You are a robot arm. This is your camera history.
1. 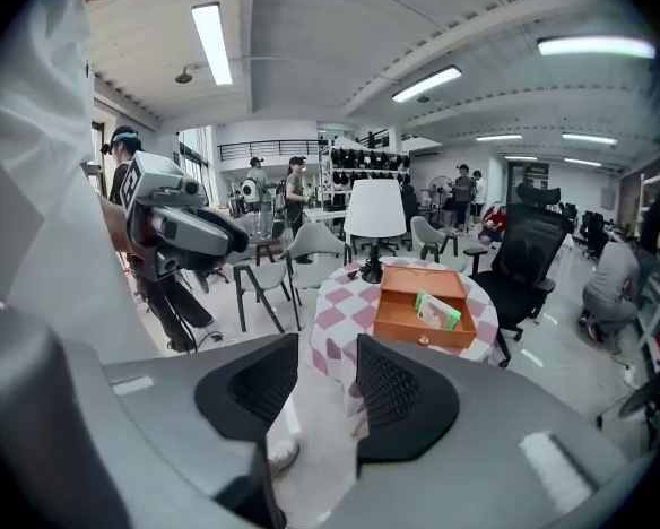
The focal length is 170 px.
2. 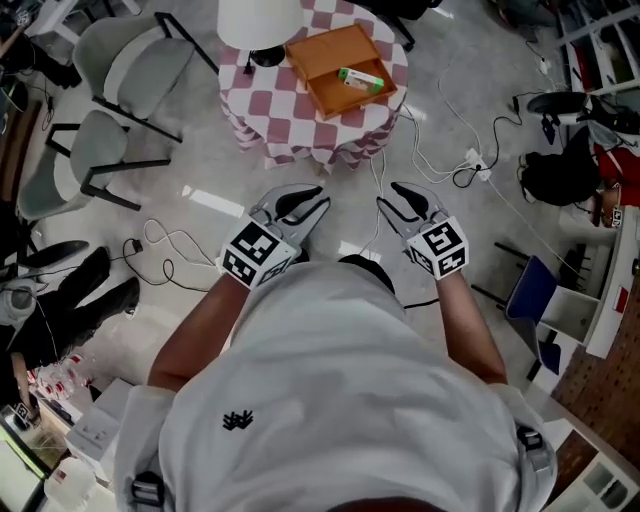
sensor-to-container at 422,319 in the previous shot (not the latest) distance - 41.9 centimetres
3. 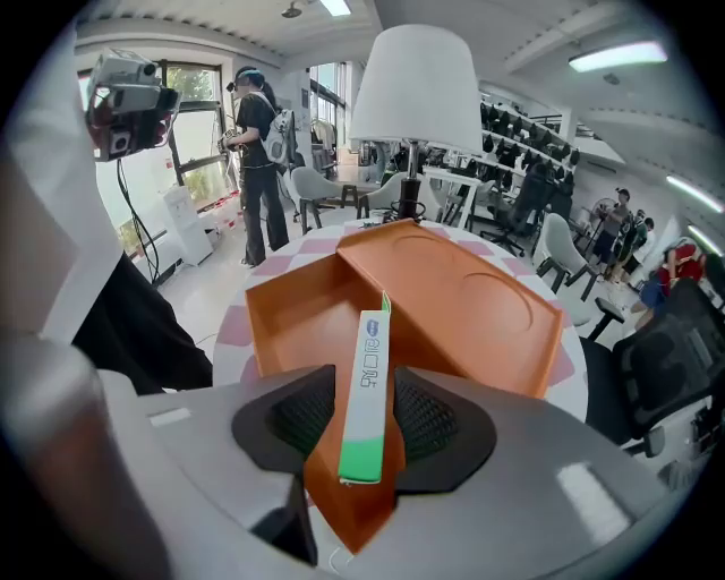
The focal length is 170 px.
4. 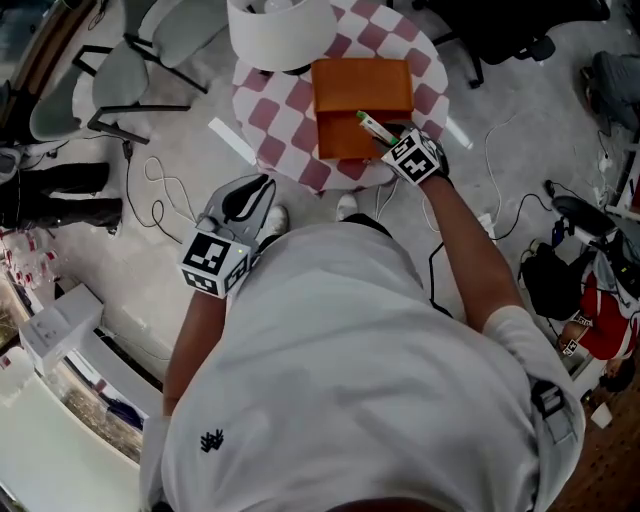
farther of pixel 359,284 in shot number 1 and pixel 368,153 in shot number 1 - pixel 368,153 in shot number 1
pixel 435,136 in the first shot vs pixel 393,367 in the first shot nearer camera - pixel 393,367 in the first shot
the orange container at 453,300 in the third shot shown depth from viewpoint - 14.6 centimetres
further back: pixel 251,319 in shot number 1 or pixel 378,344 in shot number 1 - pixel 251,319 in shot number 1
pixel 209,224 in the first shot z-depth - 15.2 centimetres
